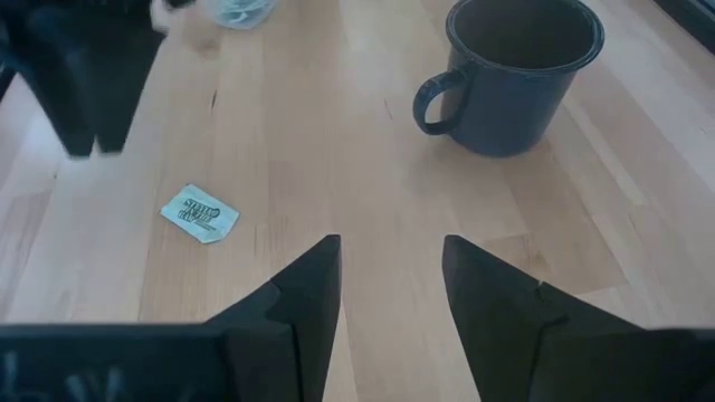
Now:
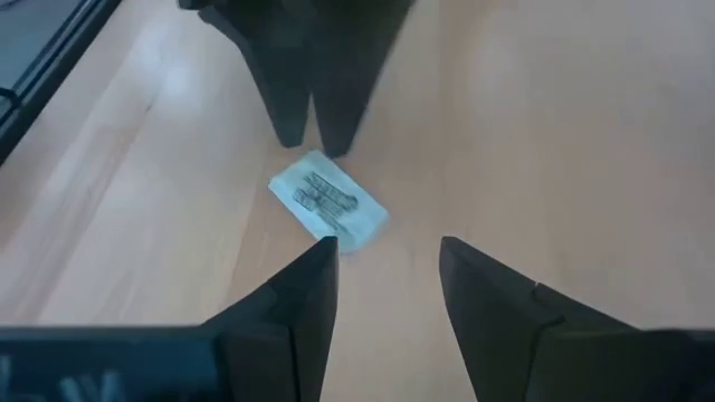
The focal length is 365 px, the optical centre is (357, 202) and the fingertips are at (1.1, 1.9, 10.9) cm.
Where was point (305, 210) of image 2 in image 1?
[186, 222]
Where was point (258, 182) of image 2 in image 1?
[153, 211]
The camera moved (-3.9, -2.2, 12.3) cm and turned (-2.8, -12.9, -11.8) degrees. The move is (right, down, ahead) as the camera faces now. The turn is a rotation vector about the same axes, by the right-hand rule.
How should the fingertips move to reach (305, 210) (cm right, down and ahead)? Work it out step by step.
Match in image 1: (186, 222)
Lens distortion: small
Corrected for the turn = (186, 222) rotated by (2.8, 12.9, 11.8) degrees = (279, 179)
Disparity in y = 179 − 210 = -31 px
Pixels from centre = 179 − 202 = -23 px
Depth = (focal length × move down − pixels from centre × move ahead) ÷ disparity = (365 × (-2.2) − (-23) × 12.3) ÷ (-31) = (-803 − (-282.9)) ÷ (-31) = -520.1 ÷ (-31) = 16.8 cm
Right of the camera = (x − centre x) × depth ÷ focal length = (305 − 357) × 16.8 ÷ 365 = -2.4 cm
Down from the camera = (y − centre y) × depth ÷ focal length = (210 − 202) × 16.8 ÷ 365 = 0.4 cm
From the fingertips = (right, down, depth) − fingertips = (-2.4, 0.4, 16.8) − (1.1, 1.9, 10.9) = (-3.5, -1.5, 5.9) cm
If I closed now, would that point be between the fingertips? no
